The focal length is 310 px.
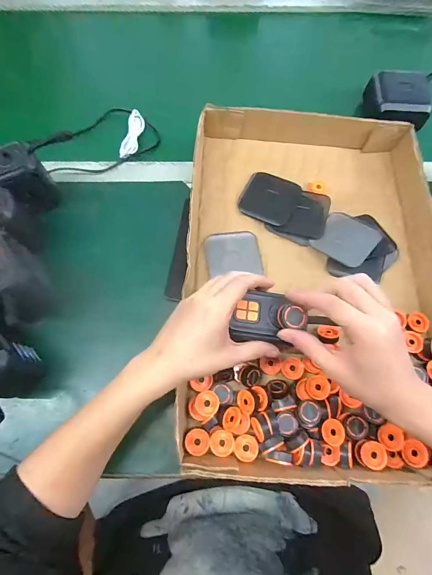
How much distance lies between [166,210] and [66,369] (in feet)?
0.83

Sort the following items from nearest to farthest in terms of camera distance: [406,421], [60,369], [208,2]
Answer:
1. [406,421]
2. [60,369]
3. [208,2]

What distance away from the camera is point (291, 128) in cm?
47.4

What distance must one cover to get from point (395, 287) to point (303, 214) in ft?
0.52

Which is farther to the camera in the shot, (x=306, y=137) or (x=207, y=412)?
(x=306, y=137)

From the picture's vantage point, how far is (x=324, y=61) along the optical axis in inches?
30.70

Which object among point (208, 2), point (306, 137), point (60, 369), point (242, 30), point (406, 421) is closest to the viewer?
point (406, 421)

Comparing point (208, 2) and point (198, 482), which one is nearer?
point (198, 482)

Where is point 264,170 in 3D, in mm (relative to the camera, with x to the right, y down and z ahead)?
(73, -178, 477)

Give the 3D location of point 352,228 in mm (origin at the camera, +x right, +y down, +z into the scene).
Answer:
(184, -80, 426)

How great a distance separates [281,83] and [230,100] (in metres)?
0.14

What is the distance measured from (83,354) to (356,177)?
46.9cm

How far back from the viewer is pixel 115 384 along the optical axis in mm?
302

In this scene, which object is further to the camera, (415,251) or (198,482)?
(198,482)

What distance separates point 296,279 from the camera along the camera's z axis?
1.391 feet

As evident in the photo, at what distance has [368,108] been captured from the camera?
53.2 centimetres

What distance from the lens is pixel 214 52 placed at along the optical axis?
797 mm

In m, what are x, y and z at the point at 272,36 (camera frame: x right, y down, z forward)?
(0.136, -0.612, 0.761)

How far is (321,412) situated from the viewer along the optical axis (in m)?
0.34

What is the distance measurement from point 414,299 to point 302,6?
26.81 inches

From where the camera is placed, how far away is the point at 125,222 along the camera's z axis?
1.476 ft

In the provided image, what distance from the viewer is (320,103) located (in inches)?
33.66

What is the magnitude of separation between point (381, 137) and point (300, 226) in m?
0.19
